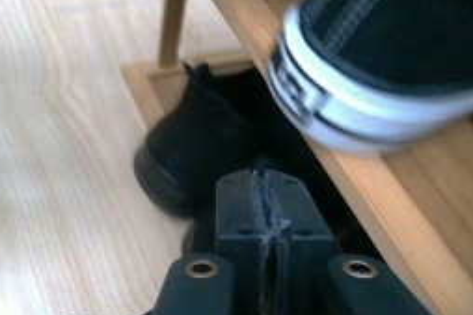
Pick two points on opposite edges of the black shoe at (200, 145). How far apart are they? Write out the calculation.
Physical size ≈ 11.7 cm
Endpoints: (164, 208), (243, 73)
Size in pixels = √((243 − 164)² + (208 − 73)²) = 156 px
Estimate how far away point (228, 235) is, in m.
0.08
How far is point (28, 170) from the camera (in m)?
0.34
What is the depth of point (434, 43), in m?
0.13
